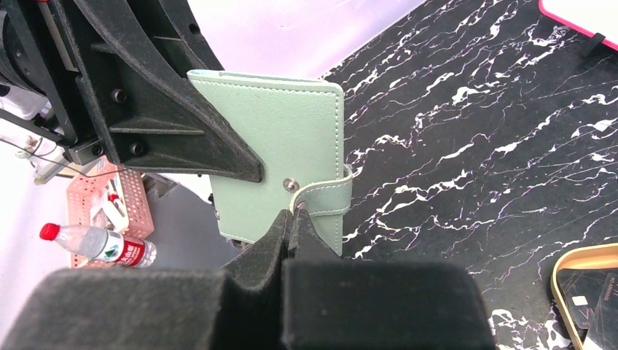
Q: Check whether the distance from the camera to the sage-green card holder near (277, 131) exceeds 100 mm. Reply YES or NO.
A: YES
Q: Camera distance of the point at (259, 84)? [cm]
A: 13.5 cm
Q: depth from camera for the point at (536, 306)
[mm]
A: 366 mm
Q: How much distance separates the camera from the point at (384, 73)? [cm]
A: 63.6 cm
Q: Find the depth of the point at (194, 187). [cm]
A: 48.9 cm
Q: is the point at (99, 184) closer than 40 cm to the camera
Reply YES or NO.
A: NO
